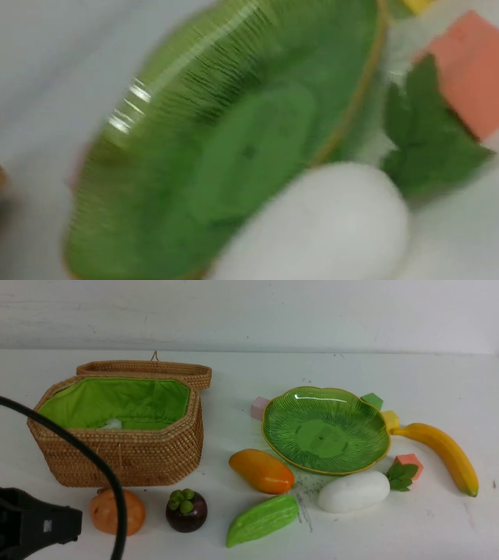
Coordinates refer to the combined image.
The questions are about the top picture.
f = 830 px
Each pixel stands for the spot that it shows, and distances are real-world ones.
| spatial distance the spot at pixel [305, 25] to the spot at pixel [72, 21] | 0.37 m. |
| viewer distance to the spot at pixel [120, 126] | 0.58 m. |
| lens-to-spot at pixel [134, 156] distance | 0.57 m. |
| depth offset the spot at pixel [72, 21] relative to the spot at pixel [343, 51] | 0.34 m. |
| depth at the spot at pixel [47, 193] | 0.69 m. |
